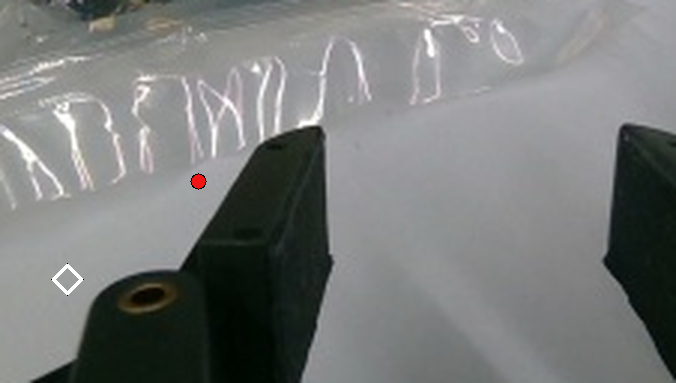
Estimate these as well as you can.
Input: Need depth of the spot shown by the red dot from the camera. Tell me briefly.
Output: Looks like 6.5in.
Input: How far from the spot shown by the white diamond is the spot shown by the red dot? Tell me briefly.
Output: roughly 1.4in
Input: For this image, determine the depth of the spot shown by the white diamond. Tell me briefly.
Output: Close to 6.1in.
